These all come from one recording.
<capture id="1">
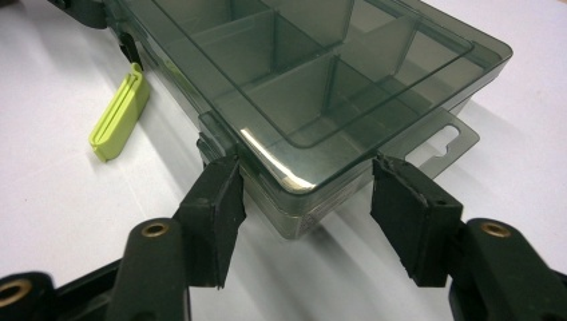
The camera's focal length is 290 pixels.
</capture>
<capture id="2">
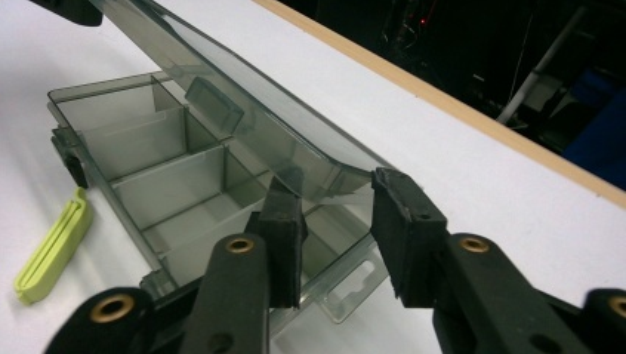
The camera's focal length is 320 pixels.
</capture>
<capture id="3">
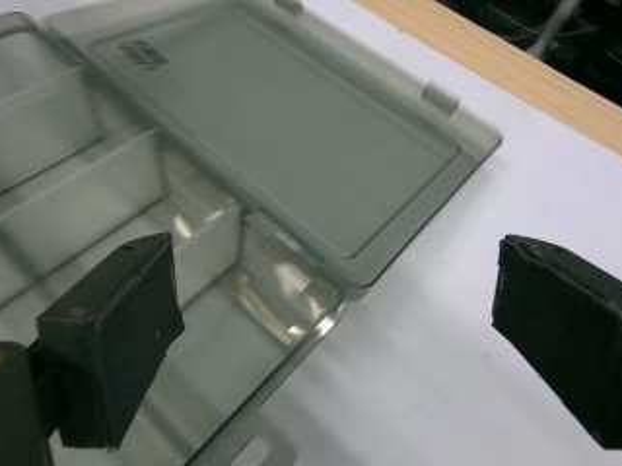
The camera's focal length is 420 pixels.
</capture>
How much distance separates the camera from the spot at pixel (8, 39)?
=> About 0.187 m.
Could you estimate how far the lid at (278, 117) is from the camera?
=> About 0.234 m.
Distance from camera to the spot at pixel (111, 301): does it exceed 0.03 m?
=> Yes.
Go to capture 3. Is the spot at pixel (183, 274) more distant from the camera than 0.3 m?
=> No.
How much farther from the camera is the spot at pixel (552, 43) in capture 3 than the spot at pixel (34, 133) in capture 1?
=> 1.335 m.
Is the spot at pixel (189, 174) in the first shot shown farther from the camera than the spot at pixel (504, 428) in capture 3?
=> No.
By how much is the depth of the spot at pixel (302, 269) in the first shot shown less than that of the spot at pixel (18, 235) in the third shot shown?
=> 0.022 m.
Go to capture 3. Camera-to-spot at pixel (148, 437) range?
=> About 0.142 m.
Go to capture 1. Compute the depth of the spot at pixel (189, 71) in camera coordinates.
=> About 0.118 m.
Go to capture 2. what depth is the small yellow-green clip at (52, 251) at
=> About 0.157 m.
